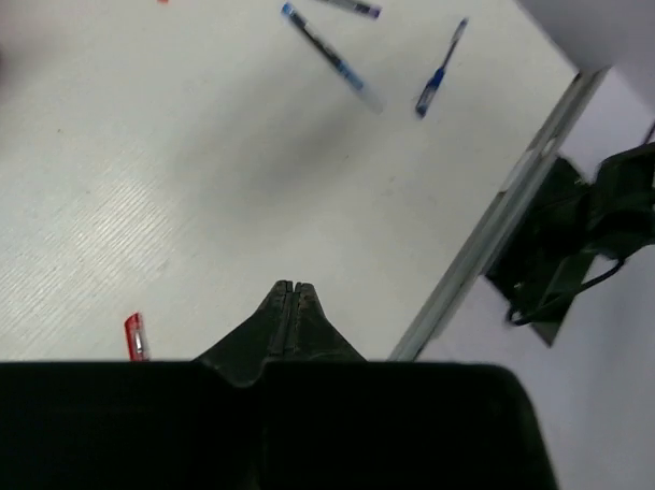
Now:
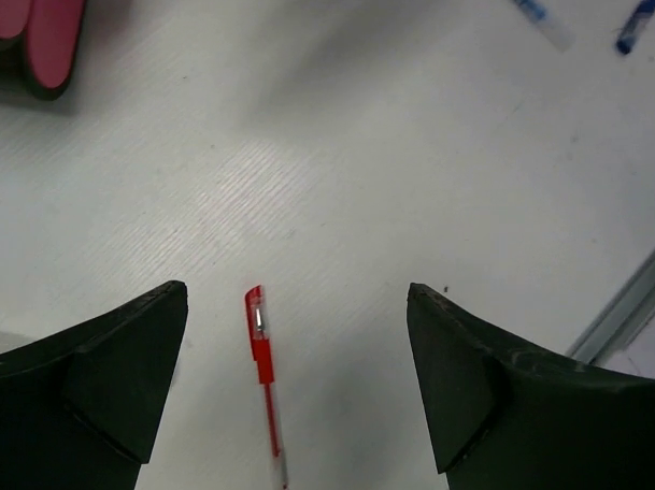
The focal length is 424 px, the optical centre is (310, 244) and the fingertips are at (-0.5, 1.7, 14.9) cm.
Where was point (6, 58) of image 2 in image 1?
out of view
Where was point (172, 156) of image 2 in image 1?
[48, 201]
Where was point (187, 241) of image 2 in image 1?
[66, 278]
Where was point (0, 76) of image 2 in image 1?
out of view
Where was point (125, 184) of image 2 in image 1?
out of view
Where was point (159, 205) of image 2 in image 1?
[36, 247]
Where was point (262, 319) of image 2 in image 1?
[142, 342]
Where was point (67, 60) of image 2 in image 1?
out of view
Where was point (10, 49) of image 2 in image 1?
out of view
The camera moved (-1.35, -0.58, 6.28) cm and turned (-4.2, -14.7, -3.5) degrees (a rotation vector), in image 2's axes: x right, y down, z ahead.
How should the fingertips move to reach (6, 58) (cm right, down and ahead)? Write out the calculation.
In image 1: out of view, so can't triangulate
Depth ~ 23.2 cm
Right of the camera ~ -16.9 cm
Down from the camera ~ -10.4 cm
Offset = (right, down, depth) - fingertips = (-16.9, -10.4, 23.2) - (-0.5, 1.7, 14.9) = (-16.4, -12.1, 8.3) cm
If I closed now, would that point be between the fingertips? no
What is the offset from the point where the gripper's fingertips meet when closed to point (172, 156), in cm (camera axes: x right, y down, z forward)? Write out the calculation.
In image 1: (48, 201)
Lens distortion: small, but the parallax is too slight for a reliable depth
Depth ~ 29.6 cm
Right of the camera = (x - centre x) * depth / focal length = (172 - 310) * 29.6 / 424 = -9.6 cm
Down from the camera = (y - centre y) * depth / focal length = (156 - 244) * 29.6 / 424 = -6.1 cm
Offset = (right, down, depth) - fingertips = (-9.6, -6.1, 29.6) - (-0.5, 1.7, 14.9) = (-9.1, -7.8, 14.7) cm
If I closed now, would that point be between the fingertips? no
